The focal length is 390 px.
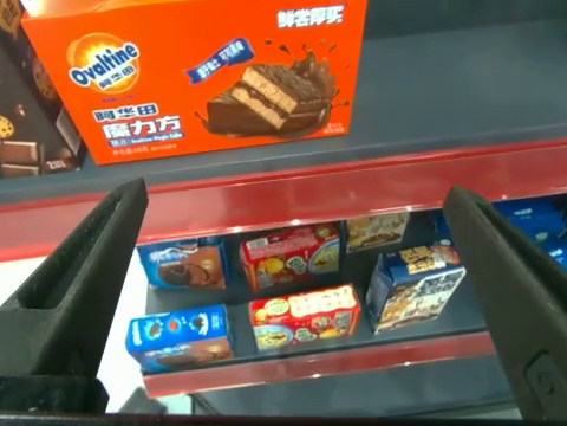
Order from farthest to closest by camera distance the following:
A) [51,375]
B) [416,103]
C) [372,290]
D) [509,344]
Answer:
1. [372,290]
2. [416,103]
3. [509,344]
4. [51,375]

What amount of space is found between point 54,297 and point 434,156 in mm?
236

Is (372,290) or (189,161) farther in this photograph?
(372,290)

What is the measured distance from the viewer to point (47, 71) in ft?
0.644

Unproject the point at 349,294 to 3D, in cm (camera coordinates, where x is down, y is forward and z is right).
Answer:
(11.2, 54.4, 9.0)

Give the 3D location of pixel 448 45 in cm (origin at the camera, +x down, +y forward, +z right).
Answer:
(-14.3, 34.5, 14.1)

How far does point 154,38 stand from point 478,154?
21.1 cm

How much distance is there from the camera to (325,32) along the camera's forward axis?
0.205 metres

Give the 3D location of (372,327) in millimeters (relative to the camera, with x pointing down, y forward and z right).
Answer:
(168, 579, 131)

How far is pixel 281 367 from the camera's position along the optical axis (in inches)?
22.72

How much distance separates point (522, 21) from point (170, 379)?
0.600 meters

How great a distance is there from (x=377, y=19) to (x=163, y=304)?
0.485m

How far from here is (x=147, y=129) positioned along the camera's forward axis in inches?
9.17

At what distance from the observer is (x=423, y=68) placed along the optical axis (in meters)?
0.322

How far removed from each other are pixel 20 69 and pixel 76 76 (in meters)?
0.028

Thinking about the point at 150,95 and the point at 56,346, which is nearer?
the point at 56,346

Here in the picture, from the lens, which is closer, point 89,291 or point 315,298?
point 89,291

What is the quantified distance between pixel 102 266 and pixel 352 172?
18.8cm

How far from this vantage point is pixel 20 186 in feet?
0.796

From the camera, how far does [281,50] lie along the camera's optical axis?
8.23 inches

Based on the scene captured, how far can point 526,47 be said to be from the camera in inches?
13.53

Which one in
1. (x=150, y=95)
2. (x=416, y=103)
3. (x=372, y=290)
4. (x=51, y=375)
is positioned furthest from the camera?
(x=372, y=290)

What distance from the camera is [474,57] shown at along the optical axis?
334mm
